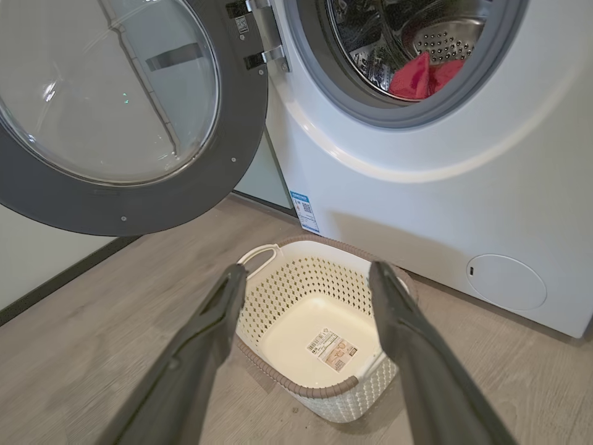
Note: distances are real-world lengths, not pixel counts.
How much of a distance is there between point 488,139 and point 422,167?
106mm

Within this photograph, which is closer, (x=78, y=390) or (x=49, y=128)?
(x=49, y=128)

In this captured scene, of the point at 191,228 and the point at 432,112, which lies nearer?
the point at 432,112

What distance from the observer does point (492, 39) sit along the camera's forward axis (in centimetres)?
29.2

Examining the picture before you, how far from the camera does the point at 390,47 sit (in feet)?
2.20

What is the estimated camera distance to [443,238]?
1.567 feet

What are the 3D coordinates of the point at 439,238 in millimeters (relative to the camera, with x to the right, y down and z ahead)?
(233, 27, 484)

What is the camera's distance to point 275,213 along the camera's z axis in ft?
3.23

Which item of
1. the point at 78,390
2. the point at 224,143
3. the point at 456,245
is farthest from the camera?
the point at 78,390

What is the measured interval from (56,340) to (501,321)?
102.4 centimetres

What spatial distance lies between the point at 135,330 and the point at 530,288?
0.80m

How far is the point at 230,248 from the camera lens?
2.969ft

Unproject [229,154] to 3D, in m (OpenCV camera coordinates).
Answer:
(-0.118, -0.121, 0.533)

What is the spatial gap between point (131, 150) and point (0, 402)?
2.258 ft

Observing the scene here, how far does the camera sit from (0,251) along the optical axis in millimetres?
909

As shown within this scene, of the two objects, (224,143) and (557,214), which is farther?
(224,143)

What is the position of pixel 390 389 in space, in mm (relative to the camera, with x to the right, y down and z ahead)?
(140, 249, 443)

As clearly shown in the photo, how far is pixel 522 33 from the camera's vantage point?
0.27 metres

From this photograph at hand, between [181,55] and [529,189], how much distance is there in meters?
0.50

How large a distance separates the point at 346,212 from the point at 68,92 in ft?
1.62

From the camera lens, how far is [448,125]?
0.38 m

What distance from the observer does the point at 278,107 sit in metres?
0.58

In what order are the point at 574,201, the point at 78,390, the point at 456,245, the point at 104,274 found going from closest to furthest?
1. the point at 574,201
2. the point at 456,245
3. the point at 78,390
4. the point at 104,274
